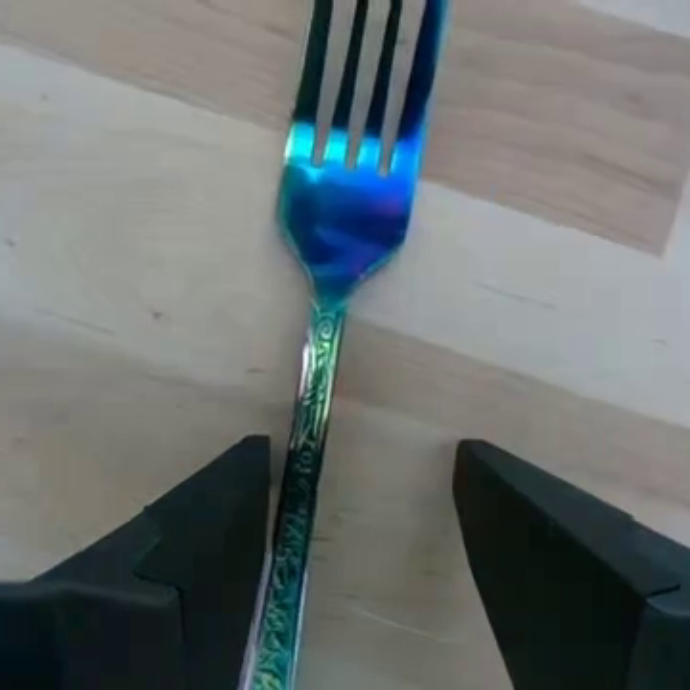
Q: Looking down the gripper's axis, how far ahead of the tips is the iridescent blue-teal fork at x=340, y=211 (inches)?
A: 0.7 in
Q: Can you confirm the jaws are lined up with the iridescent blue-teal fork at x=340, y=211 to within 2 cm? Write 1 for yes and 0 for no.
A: 0
